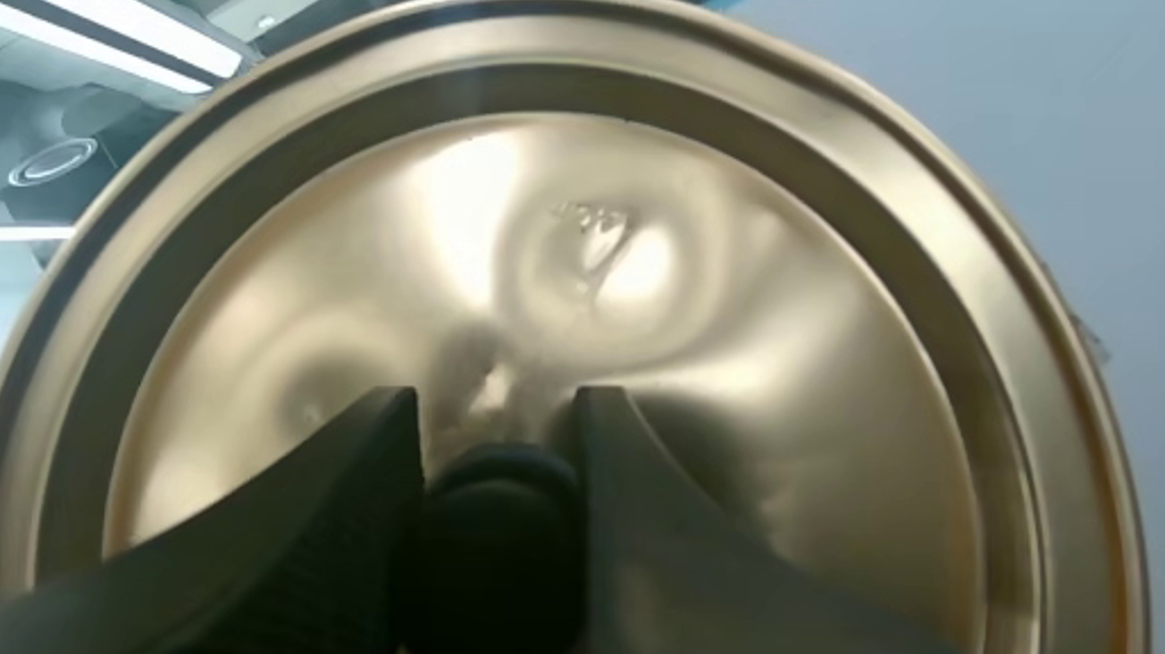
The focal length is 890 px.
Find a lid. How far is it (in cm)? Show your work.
Pixel: (759, 319)
Edges: (50, 270), (1107, 405)
Apparent size = √((1107 - 50)² + (405 - 270)²) = 1066 px
Actual size ≈ 16.2 cm
Depth = focal length × actual size / apparent size = 890 × 16.2 / 1066 = 13.5 cm
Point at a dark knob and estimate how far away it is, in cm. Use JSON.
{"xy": [491, 568], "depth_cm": 11.1}
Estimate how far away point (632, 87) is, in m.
0.140
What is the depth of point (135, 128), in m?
3.453
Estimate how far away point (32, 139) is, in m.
3.227
